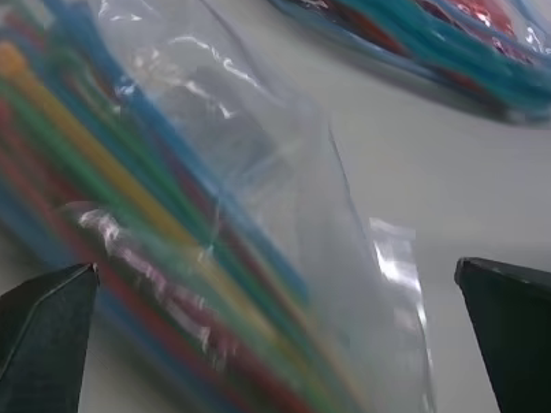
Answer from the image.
farther of point (512, 308) and point (100, 182): Point (100, 182)
farther of point (346, 28) and point (164, 302): Point (346, 28)
camera range to point (43, 111): 0.119 m
camera depth of point (70, 209): 0.114 m
